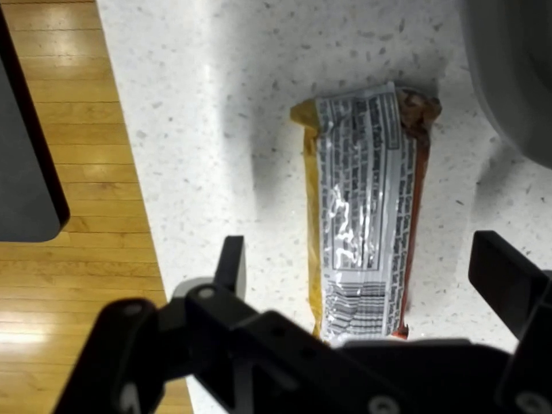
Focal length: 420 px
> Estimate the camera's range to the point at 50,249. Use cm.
I'd estimate 138.7 centimetres.
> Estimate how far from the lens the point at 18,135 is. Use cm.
It's roughly 26.6 centimetres from the lens.
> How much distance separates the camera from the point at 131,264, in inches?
Looks like 55.2 inches.
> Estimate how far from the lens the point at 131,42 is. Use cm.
15.0 centimetres from the camera.
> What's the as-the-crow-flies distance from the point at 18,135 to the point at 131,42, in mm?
They're about 161 millimetres apart.
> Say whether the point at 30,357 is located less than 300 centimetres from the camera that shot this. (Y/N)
Y
